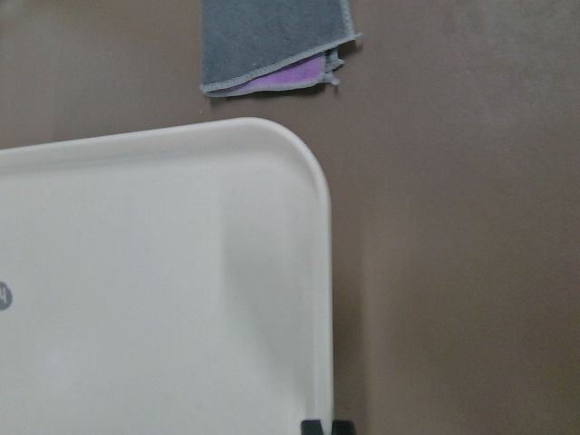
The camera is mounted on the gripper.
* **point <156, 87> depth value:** 38.6 centimeters.
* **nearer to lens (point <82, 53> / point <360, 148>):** Point <360, 148>.
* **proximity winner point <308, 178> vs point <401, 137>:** Point <308, 178>.
